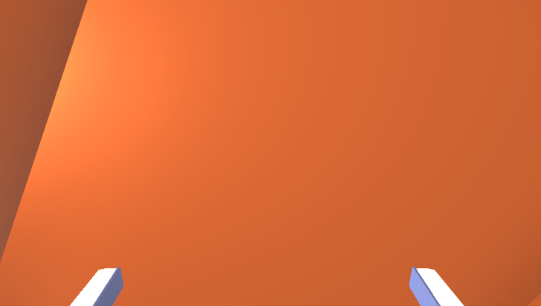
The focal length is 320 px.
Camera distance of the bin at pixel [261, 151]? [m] Looks like 0.135m.
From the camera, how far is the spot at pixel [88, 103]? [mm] Close to 130mm.
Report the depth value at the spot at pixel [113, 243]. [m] The spot at pixel [113, 243] sits about 0.151m away.
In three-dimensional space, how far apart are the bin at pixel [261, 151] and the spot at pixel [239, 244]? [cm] Estimated: 4.7cm.
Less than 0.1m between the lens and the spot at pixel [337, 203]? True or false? False
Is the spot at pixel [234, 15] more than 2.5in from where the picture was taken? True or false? True
